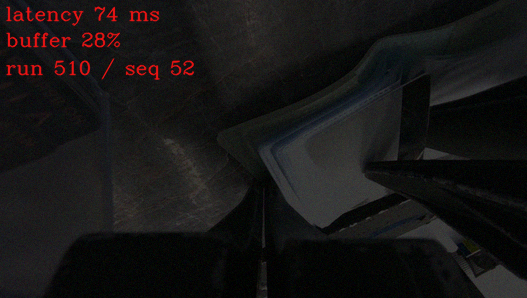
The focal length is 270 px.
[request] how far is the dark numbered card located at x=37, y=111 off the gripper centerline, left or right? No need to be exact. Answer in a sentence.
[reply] Compared with the fingertips, the dark numbered card located at x=37, y=111 sits off to the side by 0.06 metres left.
